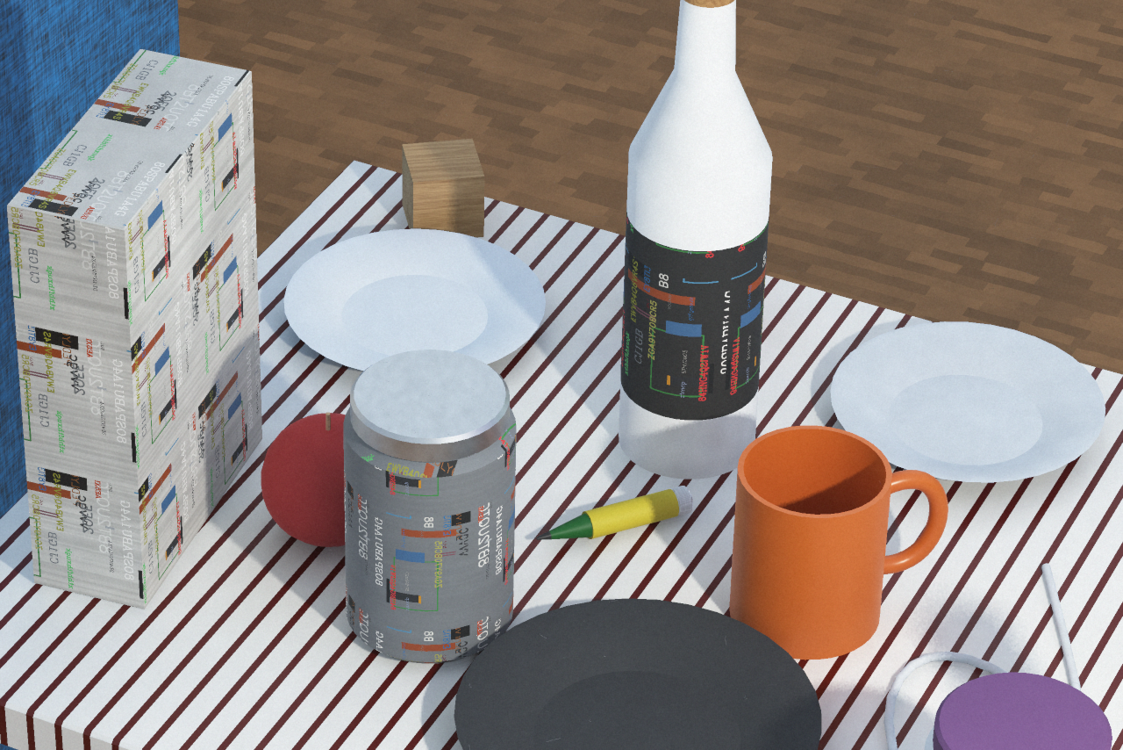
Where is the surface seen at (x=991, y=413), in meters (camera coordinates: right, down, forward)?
(0.241, 0.021, 2.203)

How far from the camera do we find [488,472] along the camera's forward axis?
1.956m

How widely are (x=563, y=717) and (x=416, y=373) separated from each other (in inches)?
7.42

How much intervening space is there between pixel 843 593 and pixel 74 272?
0.423m

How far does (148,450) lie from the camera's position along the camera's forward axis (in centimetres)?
200.8

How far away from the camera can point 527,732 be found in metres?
1.969

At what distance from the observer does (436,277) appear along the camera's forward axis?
2.301 metres

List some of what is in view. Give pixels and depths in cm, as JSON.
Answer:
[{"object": "block", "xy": [443, 187], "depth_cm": 231.9}, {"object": "box", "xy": [138, 325], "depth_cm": 195.7}]

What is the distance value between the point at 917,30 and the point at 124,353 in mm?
2166

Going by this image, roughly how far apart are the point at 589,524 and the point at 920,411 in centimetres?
22.2

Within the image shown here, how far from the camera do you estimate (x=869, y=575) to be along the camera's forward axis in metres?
2.014

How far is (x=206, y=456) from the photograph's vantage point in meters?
2.093

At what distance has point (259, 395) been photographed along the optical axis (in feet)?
7.067

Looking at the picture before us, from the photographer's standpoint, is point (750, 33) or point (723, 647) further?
point (750, 33)

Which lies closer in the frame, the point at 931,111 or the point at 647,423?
the point at 647,423

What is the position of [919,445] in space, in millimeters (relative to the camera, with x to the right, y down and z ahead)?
(198, 39, 2176)

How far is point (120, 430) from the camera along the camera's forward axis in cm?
198.6

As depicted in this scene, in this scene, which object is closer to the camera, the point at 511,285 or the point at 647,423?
the point at 647,423
